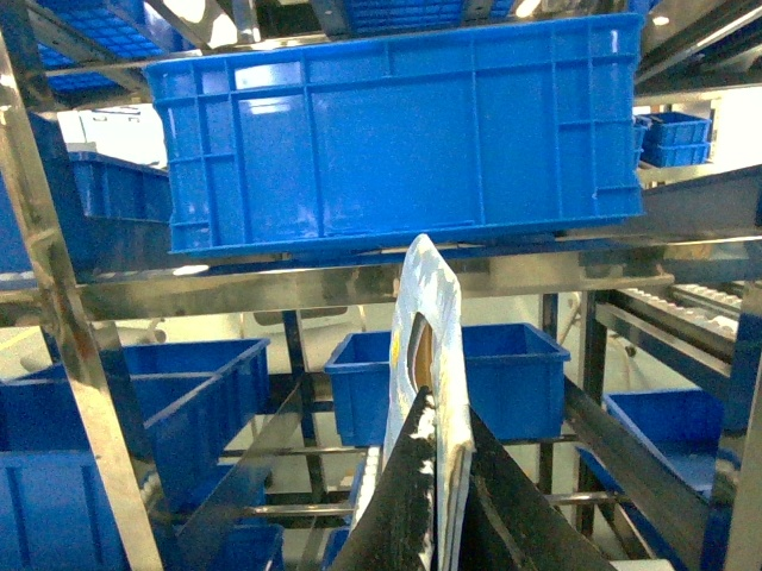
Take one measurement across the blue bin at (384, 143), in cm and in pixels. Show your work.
True span ≈ 40.0 cm
Opposite edges: (170, 167), (631, 117)
Span in pixels = √((631 − 170)² + (167 − 117)²) = 464 px
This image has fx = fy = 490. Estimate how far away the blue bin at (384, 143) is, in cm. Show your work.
Depth = focal length × true span / span in pixels = 490 × 40.0 / 464 = 42.2 cm
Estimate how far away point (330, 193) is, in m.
0.420
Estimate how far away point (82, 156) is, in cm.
71.0
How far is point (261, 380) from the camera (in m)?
1.152
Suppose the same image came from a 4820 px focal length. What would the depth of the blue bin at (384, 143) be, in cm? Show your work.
Depth = focal length × true span / span in pixels = 4820 × 40.0 / 464 = 415.5 cm
